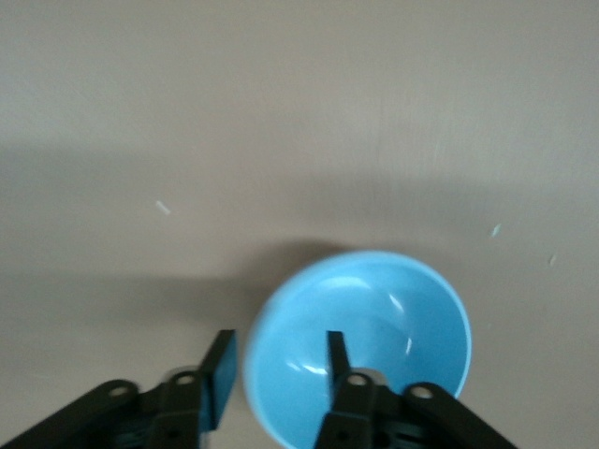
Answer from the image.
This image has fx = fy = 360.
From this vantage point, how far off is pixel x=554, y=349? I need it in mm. about 282 millimetres
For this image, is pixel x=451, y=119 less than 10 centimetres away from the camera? no
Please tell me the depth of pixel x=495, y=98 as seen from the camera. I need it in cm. about 23.5 centimetres
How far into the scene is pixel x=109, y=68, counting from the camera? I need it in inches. about 7.7 inches
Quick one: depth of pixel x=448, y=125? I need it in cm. about 23.3 centimetres
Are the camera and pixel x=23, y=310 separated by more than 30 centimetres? no
